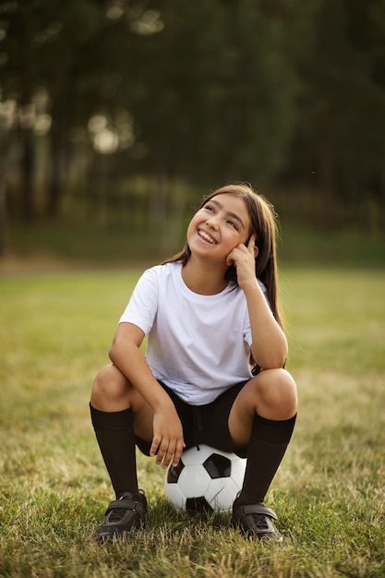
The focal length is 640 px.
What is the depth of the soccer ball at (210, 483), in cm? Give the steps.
Edge pixels: (165, 479), (243, 479)
Real size ≈ 33.3 cm
Apparent size = 243 − 165 = 78 px
Depth = focal length × real size / apparent size = 640 × 33.3 / 78 = 273.2 cm
